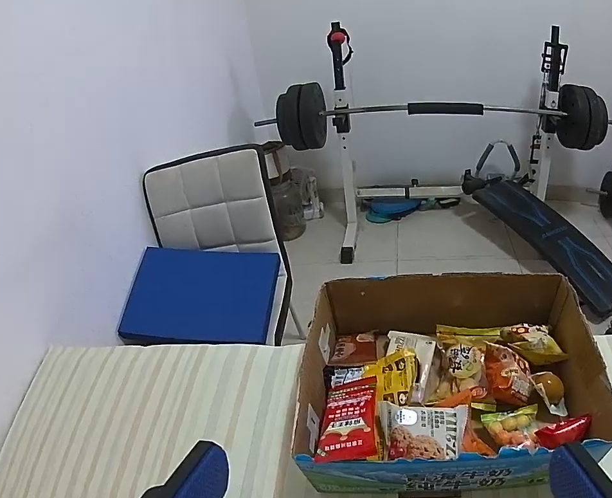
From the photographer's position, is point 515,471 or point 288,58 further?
point 288,58

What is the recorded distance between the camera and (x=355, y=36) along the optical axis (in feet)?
5.06

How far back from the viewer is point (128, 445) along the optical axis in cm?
45.9

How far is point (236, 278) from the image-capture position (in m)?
0.98

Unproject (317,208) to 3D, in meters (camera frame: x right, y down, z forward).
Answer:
(0.052, -0.203, 1.963)

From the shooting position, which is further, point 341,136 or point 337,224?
point 337,224

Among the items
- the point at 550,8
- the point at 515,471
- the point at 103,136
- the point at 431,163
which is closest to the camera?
the point at 515,471

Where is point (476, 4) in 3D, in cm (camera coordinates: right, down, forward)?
(63.4, -108.7, 134.0)

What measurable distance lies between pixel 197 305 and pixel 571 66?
5.877 feet

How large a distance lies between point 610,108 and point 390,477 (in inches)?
78.21

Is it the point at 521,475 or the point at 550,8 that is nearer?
the point at 521,475

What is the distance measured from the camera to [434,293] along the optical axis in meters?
0.46

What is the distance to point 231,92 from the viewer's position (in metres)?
1.48

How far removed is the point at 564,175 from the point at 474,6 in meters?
1.02

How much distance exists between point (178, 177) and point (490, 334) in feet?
2.76

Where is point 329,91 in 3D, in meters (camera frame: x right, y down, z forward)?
(0.076, -0.717, 1.693)

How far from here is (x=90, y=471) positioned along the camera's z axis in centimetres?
43.1

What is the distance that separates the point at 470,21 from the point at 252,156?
1.18 metres

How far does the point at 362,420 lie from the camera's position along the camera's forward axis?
0.34 metres

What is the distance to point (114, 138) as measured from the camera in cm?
87.8

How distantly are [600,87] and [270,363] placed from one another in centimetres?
189.0

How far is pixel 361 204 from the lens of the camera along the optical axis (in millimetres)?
1963

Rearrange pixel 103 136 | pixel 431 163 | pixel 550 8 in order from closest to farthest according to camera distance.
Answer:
pixel 103 136 → pixel 550 8 → pixel 431 163
